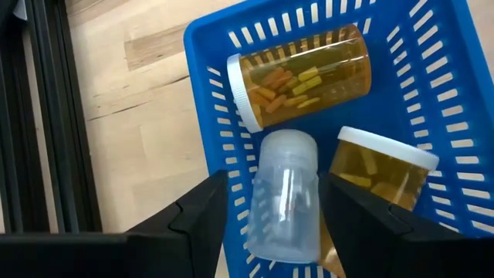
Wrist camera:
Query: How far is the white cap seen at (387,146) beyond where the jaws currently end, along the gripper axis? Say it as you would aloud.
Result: Eleven millimetres.
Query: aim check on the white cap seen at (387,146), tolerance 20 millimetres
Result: No.
